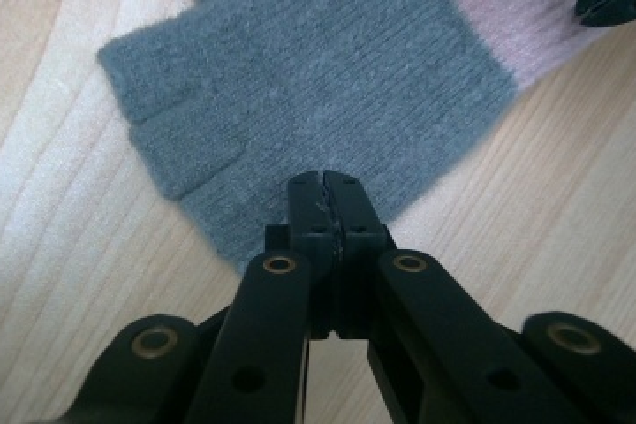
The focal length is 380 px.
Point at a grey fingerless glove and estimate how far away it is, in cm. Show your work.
Location: (318, 98)
Edges: (146, 161), (569, 17)
Apparent size = √((569 − 146)² + (161 − 17)²) = 447 px
Real size ≈ 14.4 cm
Depth = focal length × real size / apparent size = 380 × 14.4 / 447 = 12.2 cm
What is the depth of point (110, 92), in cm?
11.4
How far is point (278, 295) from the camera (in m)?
0.067
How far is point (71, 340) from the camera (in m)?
0.112
